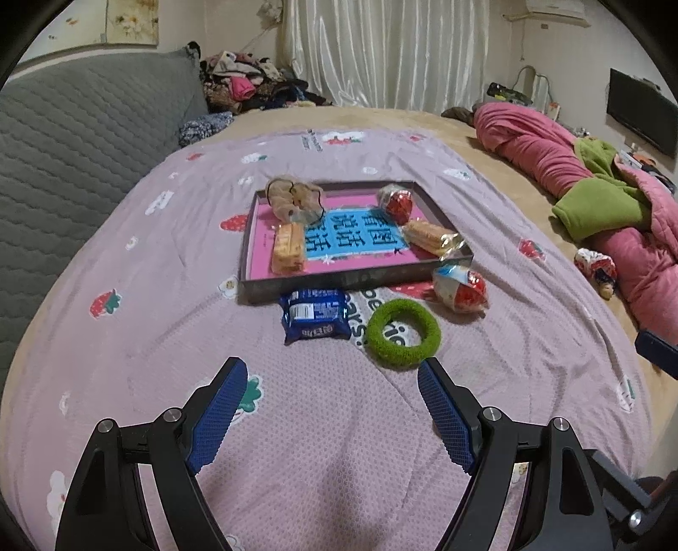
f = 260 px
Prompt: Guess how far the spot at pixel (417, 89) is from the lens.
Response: 199.4 centimeters

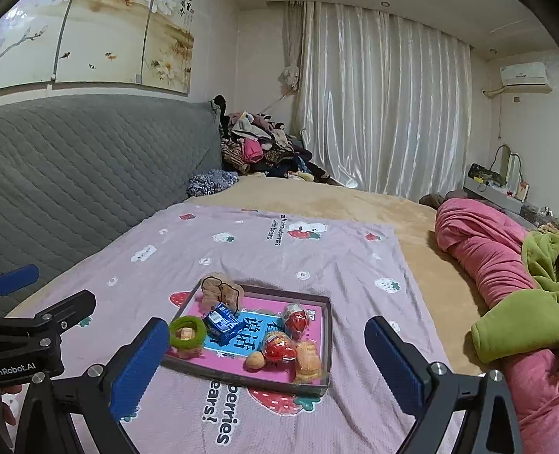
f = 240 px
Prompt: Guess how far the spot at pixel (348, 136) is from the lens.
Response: 232.5 centimeters

